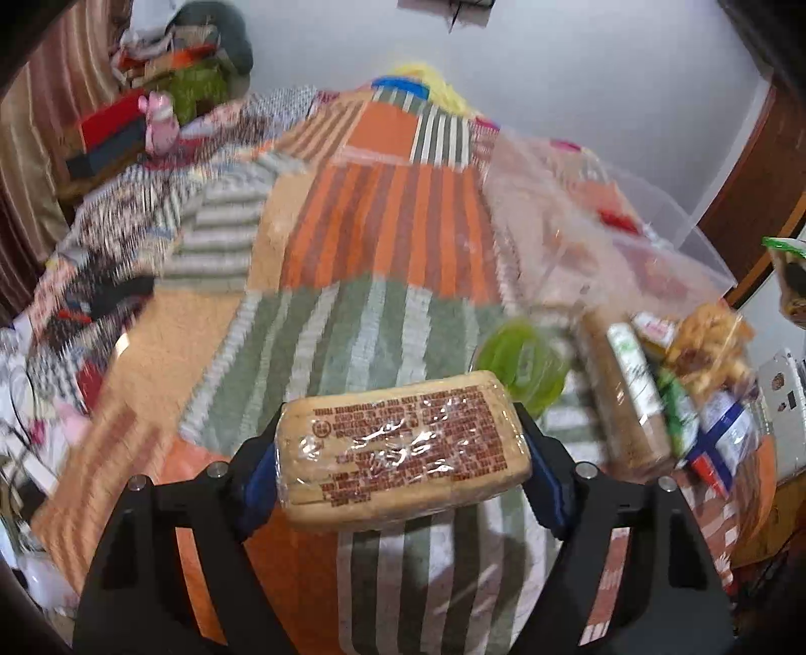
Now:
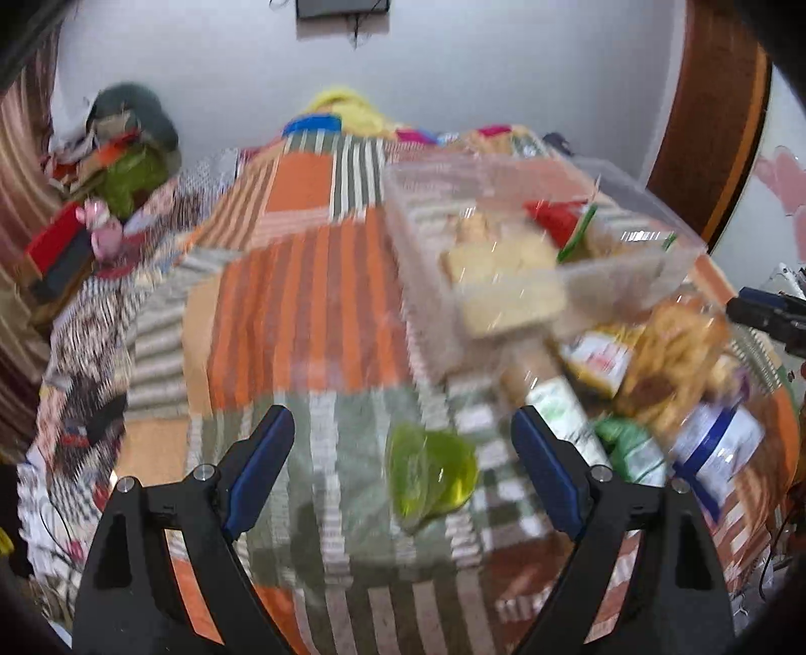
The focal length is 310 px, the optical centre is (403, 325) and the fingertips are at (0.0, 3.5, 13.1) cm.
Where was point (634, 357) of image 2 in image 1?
[679, 336]
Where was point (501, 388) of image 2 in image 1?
[581, 325]
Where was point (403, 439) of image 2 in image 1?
[519, 328]
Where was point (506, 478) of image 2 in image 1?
[573, 405]
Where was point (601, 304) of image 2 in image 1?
[656, 291]
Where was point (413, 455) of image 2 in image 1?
[529, 342]
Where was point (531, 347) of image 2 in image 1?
[608, 300]
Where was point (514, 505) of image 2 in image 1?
[580, 428]
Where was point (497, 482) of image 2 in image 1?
[566, 406]
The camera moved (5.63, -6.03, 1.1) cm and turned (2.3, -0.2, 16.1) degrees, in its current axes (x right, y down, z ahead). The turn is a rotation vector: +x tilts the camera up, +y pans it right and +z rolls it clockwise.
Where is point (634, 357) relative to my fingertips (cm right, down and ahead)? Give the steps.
In image 1: (679, 336)
Lens distortion: too large to triangulate
Depth ≈ 14.4 cm
Right of the camera ≈ 13.5 cm
Down from the camera ≈ 1.9 cm
From the fingertips = (right, down, depth) - fingertips = (13.5, 1.9, 14.4) - (0.0, 3.5, 13.1) = (13.5, -1.6, 1.3) cm
If I closed now, would that point be between the fingertips? no
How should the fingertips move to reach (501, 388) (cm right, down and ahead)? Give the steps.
In image 1: (581, 325)
Lens distortion: too large to triangulate
Depth ≈ 16.2 cm
Right of the camera ≈ 5.4 cm
Down from the camera ≈ 3.4 cm
From the fingertips = (right, down, depth) - fingertips = (5.4, 3.4, 16.2) - (0.0, 3.5, 13.1) = (5.4, -0.1, 3.1) cm
If I closed now, would that point be between the fingertips? no
